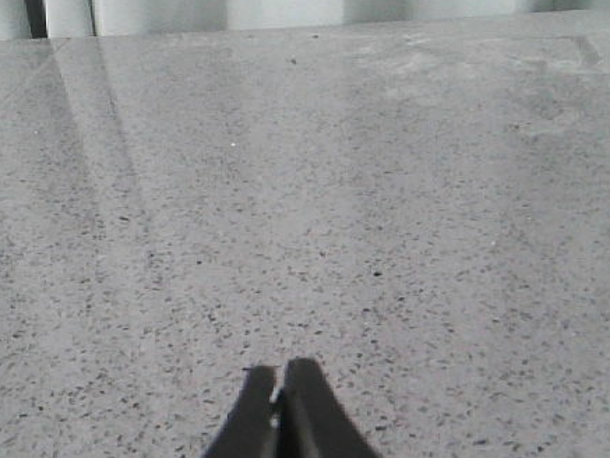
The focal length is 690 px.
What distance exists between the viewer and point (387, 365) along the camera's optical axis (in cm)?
22.9

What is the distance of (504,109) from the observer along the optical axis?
1.407ft

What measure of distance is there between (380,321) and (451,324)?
0.082 ft

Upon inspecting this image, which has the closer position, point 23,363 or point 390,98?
point 23,363

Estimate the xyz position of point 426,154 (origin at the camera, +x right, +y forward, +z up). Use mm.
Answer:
(66, 375, 40)

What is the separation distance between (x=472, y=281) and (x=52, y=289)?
0.17 m

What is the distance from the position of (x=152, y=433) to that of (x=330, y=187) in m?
0.17

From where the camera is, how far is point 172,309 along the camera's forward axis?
0.852ft

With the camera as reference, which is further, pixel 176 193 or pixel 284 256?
pixel 176 193

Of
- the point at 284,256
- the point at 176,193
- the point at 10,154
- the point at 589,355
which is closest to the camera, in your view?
the point at 589,355

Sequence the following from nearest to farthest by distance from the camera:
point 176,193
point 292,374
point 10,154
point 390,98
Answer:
1. point 292,374
2. point 176,193
3. point 10,154
4. point 390,98

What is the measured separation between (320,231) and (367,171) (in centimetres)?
6.5

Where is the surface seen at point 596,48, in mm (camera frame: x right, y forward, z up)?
(220, 532, 137)

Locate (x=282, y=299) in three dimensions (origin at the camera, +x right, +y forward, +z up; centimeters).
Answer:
(-0.9, 26.3, -2.7)

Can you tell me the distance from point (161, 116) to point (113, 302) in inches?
8.15

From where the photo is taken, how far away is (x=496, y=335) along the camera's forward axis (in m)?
0.24

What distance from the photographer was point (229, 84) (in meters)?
0.50

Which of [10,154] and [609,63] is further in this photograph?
[609,63]

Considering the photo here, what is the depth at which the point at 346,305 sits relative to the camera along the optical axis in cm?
25.8

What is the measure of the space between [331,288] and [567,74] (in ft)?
0.98

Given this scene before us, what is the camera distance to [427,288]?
0.27 meters

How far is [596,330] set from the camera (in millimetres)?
242

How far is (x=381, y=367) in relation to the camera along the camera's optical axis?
22.8 centimetres
